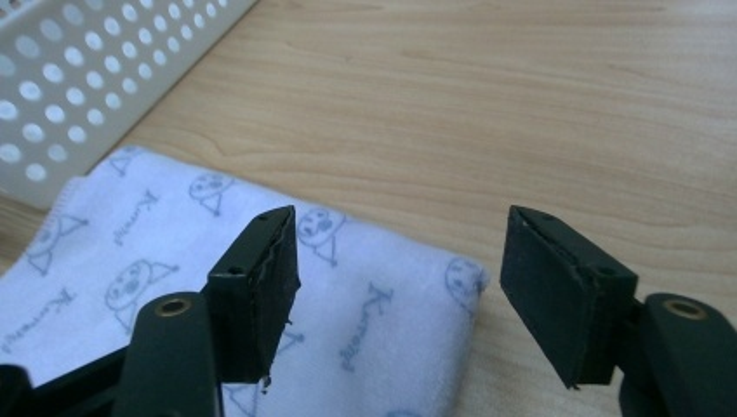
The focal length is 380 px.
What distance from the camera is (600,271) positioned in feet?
0.223

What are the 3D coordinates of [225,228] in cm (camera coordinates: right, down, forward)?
(-5.6, 0.8, 14.9)

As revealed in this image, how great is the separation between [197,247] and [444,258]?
0.095 metres

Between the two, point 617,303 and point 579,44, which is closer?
point 617,303

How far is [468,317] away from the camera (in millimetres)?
108

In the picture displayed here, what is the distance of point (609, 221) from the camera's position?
0.148 metres

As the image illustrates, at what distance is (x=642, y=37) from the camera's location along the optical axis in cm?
20.5

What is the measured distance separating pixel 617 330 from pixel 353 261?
77mm

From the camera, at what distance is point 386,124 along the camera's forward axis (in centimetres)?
20.4

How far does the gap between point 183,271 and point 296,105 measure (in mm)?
126

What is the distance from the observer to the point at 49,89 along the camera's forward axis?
0.198m

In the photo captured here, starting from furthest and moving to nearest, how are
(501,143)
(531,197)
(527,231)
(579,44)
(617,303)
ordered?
(579,44), (501,143), (531,197), (527,231), (617,303)

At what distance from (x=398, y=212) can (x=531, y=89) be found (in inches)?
3.99

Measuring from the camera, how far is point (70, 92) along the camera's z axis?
0.208 metres

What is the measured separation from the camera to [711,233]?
13.7 centimetres

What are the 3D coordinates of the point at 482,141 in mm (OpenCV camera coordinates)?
(56, -33, 184)

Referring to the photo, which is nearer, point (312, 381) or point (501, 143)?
point (312, 381)
